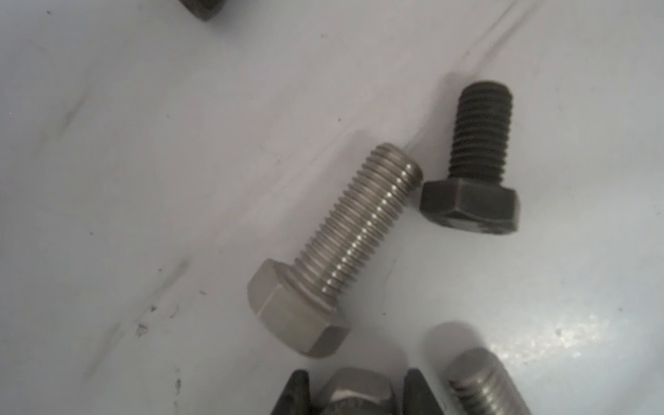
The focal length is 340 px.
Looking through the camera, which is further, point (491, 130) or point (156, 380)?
point (156, 380)

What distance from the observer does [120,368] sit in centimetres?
10.6

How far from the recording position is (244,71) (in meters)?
0.098

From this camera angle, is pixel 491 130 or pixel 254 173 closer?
pixel 491 130

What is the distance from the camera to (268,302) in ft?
0.253

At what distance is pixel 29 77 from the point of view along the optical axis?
0.344 feet

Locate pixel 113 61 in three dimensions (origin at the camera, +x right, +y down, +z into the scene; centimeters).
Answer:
(-6.2, -3.9, 10.2)

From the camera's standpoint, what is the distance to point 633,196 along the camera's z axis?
8.8 cm

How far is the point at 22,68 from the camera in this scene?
0.105m

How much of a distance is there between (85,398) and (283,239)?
7.4 centimetres

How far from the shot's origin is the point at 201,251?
10.2 cm

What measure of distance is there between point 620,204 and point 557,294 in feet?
0.095

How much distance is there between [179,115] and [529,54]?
100mm

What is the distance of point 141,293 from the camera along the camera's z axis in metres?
0.105

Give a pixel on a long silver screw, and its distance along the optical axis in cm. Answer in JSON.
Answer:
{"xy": [334, 244], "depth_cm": 8.2}

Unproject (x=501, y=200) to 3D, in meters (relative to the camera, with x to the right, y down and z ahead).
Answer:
(0.037, -0.002, 0.072)

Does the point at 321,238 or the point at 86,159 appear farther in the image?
the point at 86,159

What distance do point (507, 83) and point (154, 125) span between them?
0.330 feet
